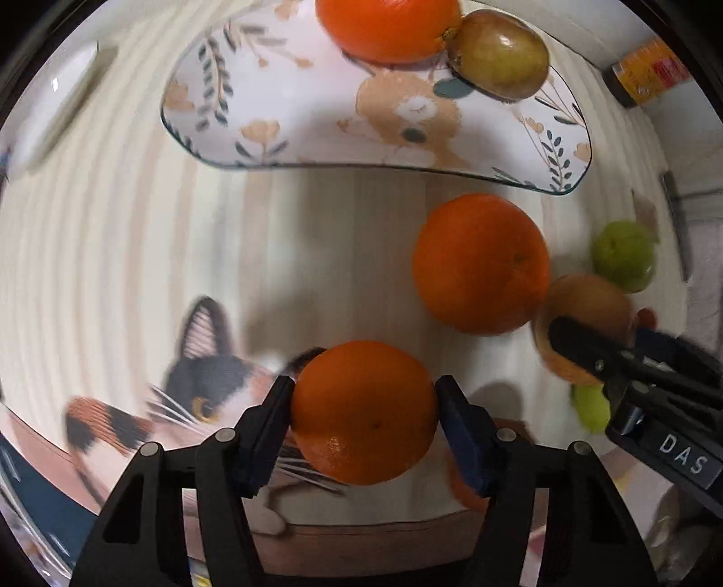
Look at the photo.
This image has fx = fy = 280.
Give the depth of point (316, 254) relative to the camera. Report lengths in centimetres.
It's roughly 13 centimetres from the lens.
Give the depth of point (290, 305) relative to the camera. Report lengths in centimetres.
It's roughly 13 centimetres from the lens.
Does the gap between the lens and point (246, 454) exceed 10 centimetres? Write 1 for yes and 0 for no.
0
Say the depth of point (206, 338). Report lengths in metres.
Maybe 0.13 metres.
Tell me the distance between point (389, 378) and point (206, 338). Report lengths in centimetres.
Around 10 centimetres.
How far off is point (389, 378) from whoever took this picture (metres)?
0.10 metres, roughly.
